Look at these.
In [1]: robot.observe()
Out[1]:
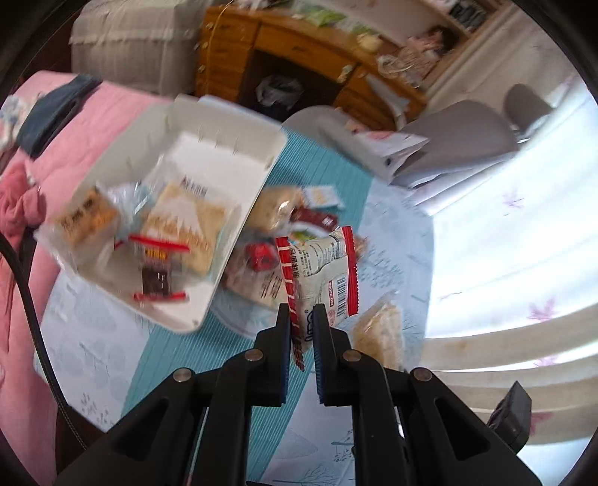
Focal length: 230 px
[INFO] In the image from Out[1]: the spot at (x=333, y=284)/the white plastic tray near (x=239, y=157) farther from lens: white plastic tray near (x=239, y=157)
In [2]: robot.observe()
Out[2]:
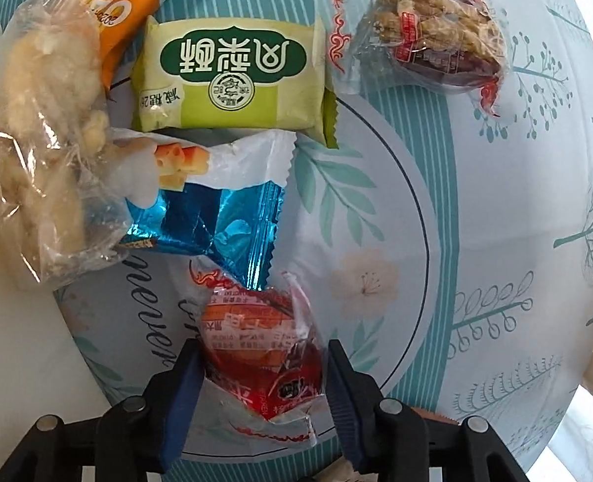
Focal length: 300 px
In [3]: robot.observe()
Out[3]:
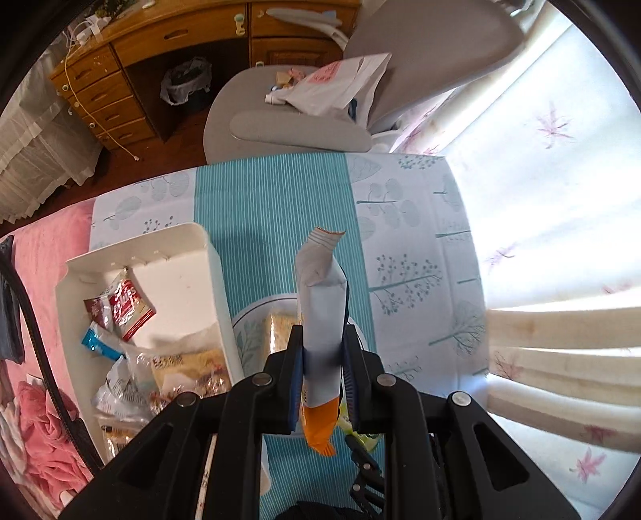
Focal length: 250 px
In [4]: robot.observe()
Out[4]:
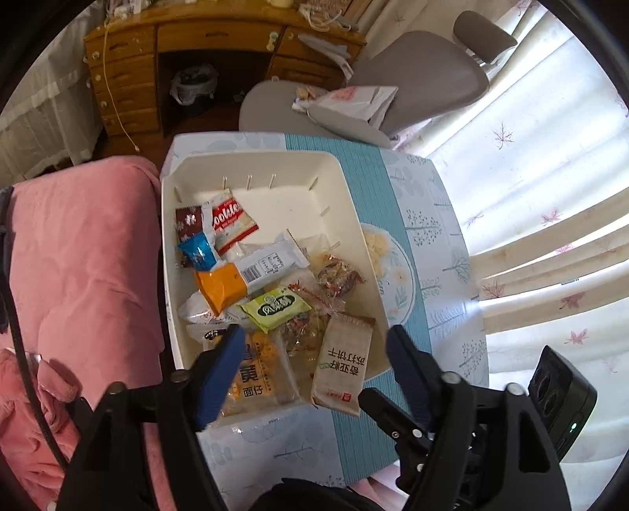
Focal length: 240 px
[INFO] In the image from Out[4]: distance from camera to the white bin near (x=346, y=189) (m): 0.330
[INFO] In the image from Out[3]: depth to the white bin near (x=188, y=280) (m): 0.297
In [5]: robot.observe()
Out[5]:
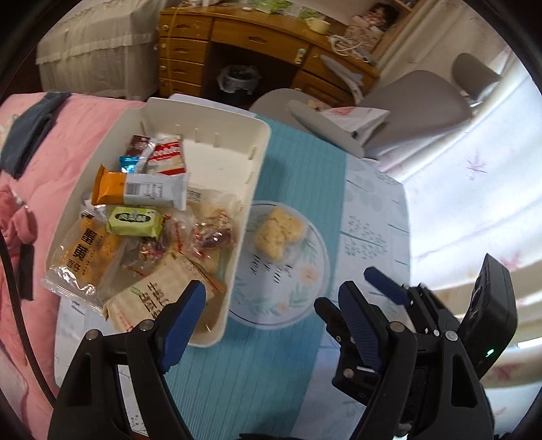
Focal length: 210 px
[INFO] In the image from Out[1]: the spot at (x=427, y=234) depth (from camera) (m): 0.500
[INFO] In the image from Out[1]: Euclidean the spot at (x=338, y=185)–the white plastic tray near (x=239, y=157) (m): 0.200
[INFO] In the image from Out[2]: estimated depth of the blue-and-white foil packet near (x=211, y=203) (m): 0.076
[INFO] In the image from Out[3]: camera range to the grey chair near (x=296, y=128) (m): 0.338
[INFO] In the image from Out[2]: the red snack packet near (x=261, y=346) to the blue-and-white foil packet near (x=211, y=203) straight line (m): 0.050
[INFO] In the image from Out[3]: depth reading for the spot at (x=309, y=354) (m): 0.106
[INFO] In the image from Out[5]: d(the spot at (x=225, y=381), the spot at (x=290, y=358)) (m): 0.106
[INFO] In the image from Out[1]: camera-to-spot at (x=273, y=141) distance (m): 0.344
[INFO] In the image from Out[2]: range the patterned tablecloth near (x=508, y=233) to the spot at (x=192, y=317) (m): 0.132
